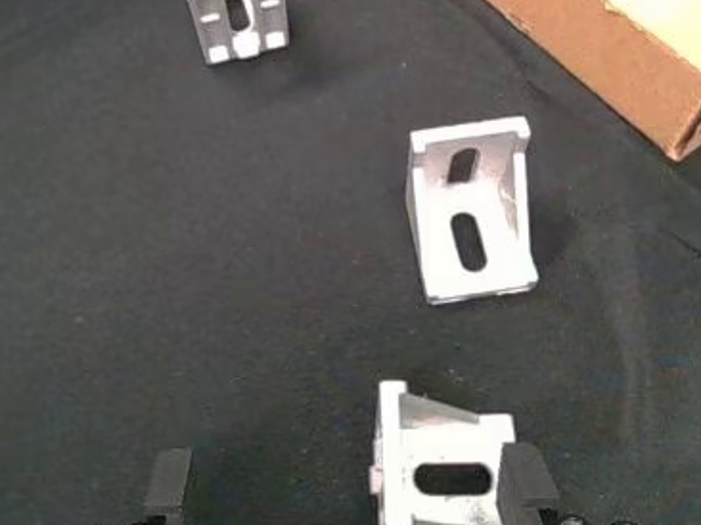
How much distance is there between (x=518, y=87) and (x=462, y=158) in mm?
61

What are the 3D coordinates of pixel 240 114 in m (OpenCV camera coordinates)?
(-0.042, -0.056, 0.279)

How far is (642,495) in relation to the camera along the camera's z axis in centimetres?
22.5

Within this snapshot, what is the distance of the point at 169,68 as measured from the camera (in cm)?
28.9

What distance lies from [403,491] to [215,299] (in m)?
0.091

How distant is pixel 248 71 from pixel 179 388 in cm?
12.6

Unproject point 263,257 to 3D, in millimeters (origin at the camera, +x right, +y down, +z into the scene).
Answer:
(-30, -2, 255)

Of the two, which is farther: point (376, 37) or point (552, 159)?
point (376, 37)

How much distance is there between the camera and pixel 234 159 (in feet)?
0.889

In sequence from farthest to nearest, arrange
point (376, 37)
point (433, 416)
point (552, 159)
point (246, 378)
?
1. point (376, 37)
2. point (552, 159)
3. point (246, 378)
4. point (433, 416)

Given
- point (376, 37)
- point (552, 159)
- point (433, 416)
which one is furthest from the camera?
point (376, 37)

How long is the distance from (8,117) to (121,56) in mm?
50

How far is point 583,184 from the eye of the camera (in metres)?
0.268

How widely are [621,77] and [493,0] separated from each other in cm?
6.4

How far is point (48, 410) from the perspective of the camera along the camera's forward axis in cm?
23.1

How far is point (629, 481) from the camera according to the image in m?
0.227

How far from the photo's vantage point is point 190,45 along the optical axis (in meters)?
0.294

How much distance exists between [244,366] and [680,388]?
133 millimetres

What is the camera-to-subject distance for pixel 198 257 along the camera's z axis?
0.254 metres

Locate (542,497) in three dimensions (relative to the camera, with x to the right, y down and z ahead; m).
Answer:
(0.037, 0.045, 0.150)

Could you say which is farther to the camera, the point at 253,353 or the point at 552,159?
the point at 552,159

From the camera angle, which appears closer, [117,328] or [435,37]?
[117,328]

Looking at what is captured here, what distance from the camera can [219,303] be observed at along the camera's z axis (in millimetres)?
247
